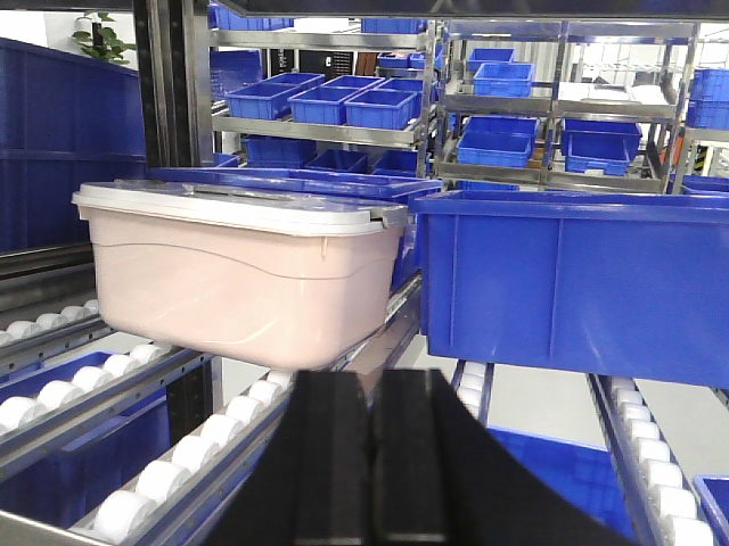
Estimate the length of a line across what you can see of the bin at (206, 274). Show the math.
Physical size: about 30.2 cm
Opposite edges: (94, 264), (388, 291)
Apparent size = sqrt((388 - 94)^2 + (291 - 264)^2) = 295 px
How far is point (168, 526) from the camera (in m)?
0.345
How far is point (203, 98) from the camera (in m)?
0.895
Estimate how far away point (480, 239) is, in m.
0.570
